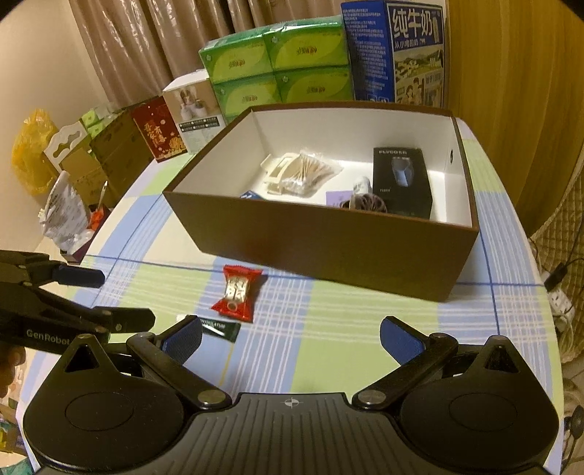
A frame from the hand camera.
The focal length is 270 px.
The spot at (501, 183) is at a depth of 14 inches.
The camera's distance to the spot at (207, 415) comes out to 2 inches.
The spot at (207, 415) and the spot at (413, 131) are 17 inches apart.
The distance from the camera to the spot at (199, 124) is 21 inches.
